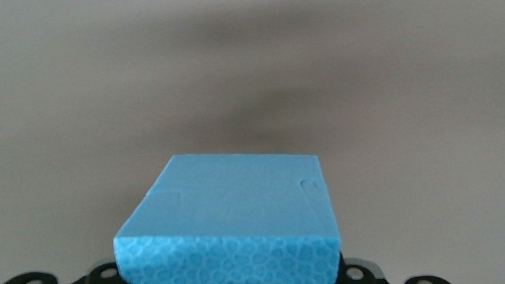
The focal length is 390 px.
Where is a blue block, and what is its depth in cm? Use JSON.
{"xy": [231, 239], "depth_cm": 10.2}
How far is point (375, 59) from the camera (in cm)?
30.0
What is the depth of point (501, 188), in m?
0.35
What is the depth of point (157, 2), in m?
0.28
